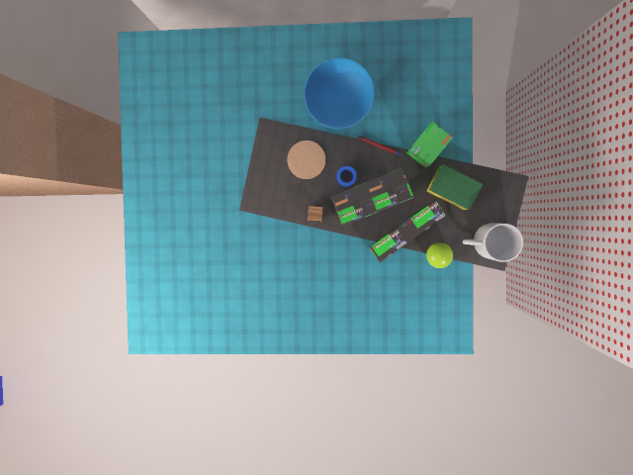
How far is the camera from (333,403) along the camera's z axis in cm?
195.8

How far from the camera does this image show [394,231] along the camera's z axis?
113.7 centimetres

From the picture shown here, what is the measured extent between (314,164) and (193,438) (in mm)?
1395

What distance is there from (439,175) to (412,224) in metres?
0.128

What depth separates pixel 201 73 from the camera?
1.185 meters

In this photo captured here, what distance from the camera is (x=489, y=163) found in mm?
1889

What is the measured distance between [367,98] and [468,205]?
34.3 centimetres

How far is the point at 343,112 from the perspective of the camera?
116.7 cm

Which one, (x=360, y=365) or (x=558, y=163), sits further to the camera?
(x=360, y=365)

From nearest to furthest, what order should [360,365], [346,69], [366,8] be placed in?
[346,69], [366,8], [360,365]

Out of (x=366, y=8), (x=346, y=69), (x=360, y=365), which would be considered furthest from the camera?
(x=360, y=365)

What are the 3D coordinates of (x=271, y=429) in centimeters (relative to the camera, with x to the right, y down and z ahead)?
(-18.4, 78.7, 197.6)

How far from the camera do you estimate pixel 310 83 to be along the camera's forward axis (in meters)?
1.127

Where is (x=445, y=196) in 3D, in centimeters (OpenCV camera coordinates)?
(30.0, -9.6, 112.7)

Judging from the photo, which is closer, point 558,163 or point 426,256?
point 426,256

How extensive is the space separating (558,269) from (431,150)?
2.127 feet

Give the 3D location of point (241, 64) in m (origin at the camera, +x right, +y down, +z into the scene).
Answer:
(-0.182, -0.422, 1.179)

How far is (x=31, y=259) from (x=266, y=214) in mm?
1346

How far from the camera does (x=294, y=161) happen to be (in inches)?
46.29

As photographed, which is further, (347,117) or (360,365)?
(360,365)

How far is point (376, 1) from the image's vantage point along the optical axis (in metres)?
1.339

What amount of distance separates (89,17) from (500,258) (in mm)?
1836

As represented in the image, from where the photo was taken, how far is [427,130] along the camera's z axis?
3.590 ft
